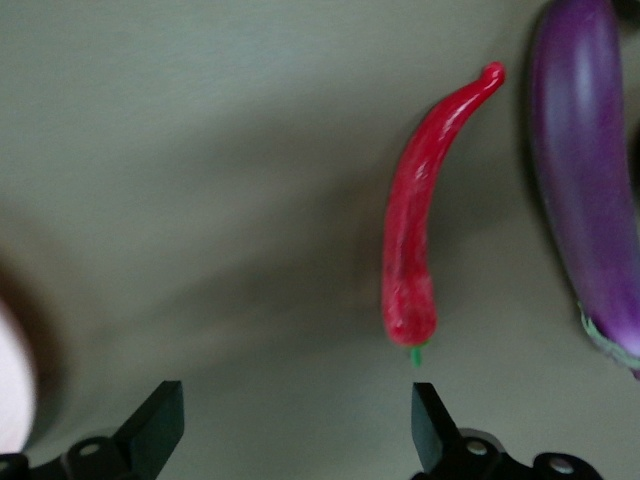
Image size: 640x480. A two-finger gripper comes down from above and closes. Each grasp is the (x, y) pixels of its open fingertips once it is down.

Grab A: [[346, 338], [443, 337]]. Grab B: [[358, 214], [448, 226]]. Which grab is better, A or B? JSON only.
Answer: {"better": "B", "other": "off_balance"}

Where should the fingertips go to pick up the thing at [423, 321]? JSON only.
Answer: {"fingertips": [[367, 206], [443, 216]]}

